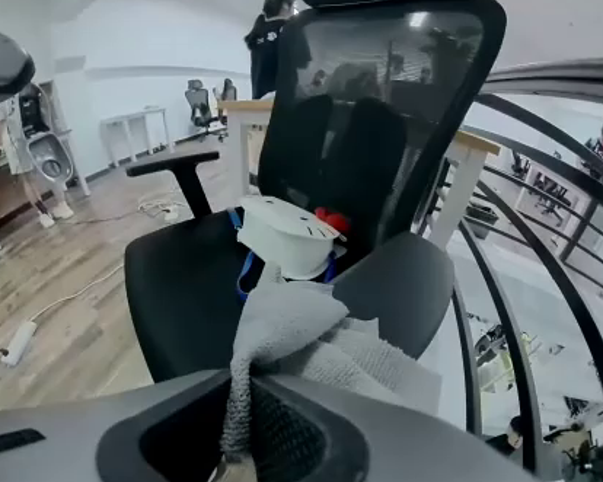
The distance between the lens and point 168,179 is 7 feet.
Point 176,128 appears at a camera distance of 12 feet.
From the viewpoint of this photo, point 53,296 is 2 feet away.
